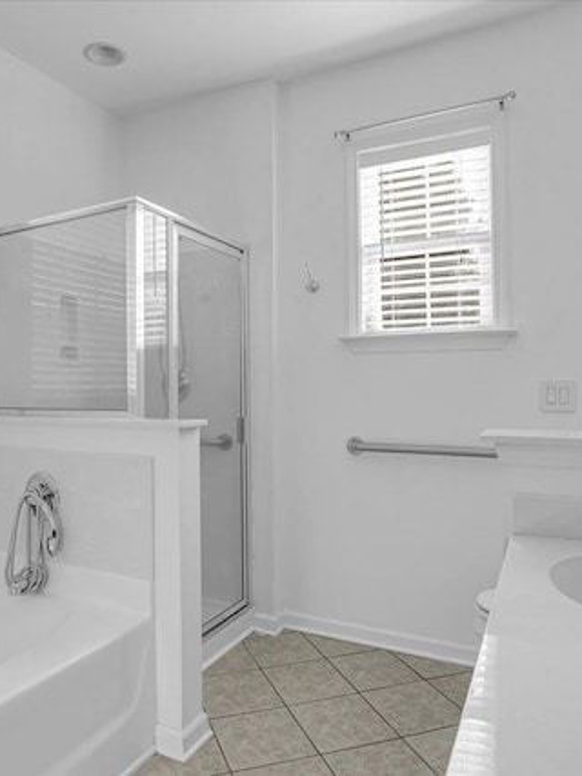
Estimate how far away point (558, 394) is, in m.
2.26
